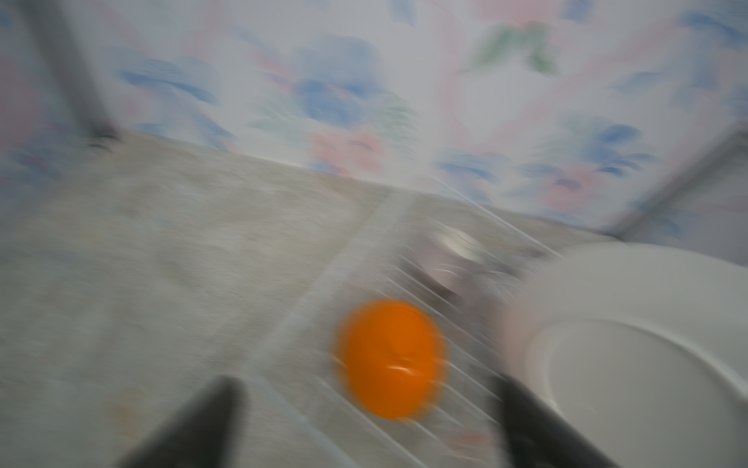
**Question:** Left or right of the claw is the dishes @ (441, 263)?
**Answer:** From what I can see, right.

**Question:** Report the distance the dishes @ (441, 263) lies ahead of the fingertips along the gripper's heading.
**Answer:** 24.2 cm more.

